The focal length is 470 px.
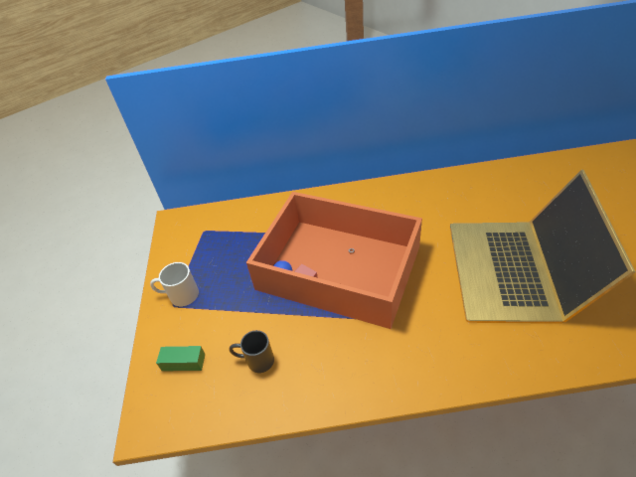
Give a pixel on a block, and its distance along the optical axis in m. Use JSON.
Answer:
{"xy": [181, 358], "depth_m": 1.150}

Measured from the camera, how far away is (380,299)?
1123mm

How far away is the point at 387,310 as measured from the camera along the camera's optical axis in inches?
45.05

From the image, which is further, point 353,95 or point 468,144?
point 468,144

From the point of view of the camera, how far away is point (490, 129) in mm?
1649

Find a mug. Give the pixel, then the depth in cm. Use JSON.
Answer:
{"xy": [180, 290], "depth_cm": 126.4}

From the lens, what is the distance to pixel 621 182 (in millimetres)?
1492

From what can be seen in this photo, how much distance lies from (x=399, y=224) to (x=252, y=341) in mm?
523

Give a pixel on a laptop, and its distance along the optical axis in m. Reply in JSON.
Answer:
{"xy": [541, 260], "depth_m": 1.291}

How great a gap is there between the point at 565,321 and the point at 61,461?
5.624 feet

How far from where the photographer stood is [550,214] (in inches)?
51.74

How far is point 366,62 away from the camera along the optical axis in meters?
1.41

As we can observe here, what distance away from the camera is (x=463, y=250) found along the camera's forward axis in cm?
134.1

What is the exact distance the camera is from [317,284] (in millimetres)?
1182

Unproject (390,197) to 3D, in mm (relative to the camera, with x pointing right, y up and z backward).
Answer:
(239, 137, -1544)

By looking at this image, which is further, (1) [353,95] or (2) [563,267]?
(1) [353,95]

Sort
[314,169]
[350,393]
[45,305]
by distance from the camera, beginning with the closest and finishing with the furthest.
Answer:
[350,393], [314,169], [45,305]

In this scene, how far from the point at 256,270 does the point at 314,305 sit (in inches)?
7.16

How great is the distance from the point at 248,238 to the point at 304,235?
17.8 centimetres

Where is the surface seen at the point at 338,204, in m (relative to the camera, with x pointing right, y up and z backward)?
(0.060, 0.101, -1.367)
